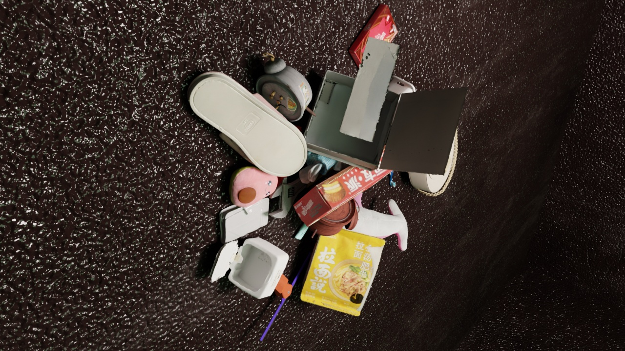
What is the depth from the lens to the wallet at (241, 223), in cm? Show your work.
Opposite edges: (219, 226), (268, 215)
Real size parallel to the image plane: about 10.4 cm
Size in the image = sqrt((268 - 219)^2 + (226 - 215)^2) = 50 px
Focal length: about 450 px
Depth = focal length * real size / size in the image = 450 * 10.4 / 50 = 93.6 cm
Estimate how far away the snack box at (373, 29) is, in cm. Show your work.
Opposite edges: (391, 14), (356, 65)
Real size parallel to the image plane: about 13.9 cm
Size in the image = sqrt((391 - 356)^2 + (65 - 14)^2) = 62 px
Depth = focal length * real size / size in the image = 450 * 13.9 / 62 = 100.9 cm
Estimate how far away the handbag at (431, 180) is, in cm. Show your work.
Opposite edges: (409, 182), (457, 140)
Real size parallel to the image plane: about 19.7 cm
Size in the image = sqrt((457 - 409)^2 + (182 - 140)^2) = 64 px
Depth = focal length * real size / size in the image = 450 * 19.7 / 64 = 138.5 cm
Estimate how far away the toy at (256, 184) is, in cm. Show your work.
Opposite edges: (229, 186), (277, 186)
Real size parallel to the image plane: about 9.5 cm
Size in the image = 277 - 229 = 48 px
Depth = focal length * real size / size in the image = 450 * 9.5 / 48 = 89.1 cm
